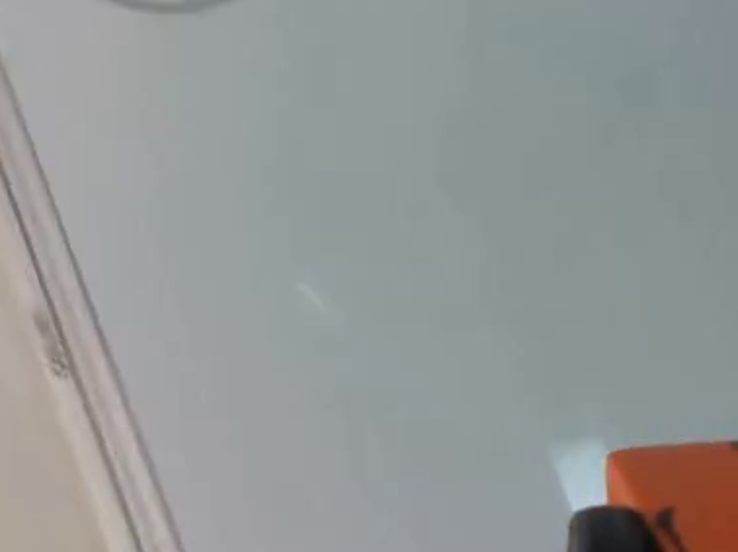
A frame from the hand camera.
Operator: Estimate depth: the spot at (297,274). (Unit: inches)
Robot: Depth: 15.2 inches.
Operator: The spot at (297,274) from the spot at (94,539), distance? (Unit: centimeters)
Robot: They're about 9.9 centimeters apart.
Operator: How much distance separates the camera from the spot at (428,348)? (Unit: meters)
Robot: Maybe 0.384 meters.
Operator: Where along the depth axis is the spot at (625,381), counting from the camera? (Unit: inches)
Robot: I'd estimate 15.2 inches.
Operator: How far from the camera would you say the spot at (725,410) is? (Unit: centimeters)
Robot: About 38.8 centimeters.
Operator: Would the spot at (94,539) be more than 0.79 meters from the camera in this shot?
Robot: nope
